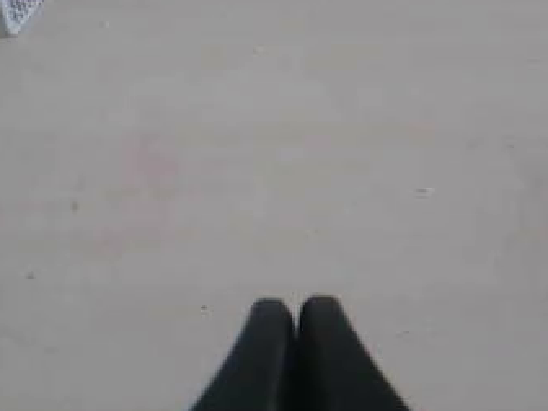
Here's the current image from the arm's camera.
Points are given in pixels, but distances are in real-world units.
Euclidean distance point [289, 183] to point [35, 247] = 13.2 cm
camera range to point [349, 41] = 56.0 cm
point [119, 325] observed depth = 35.7 cm
distant one of point [35, 247], point [145, 344] = point [35, 247]
point [145, 344] to point [119, 325] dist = 1.8 cm
depth of point [4, 212] = 42.4 cm
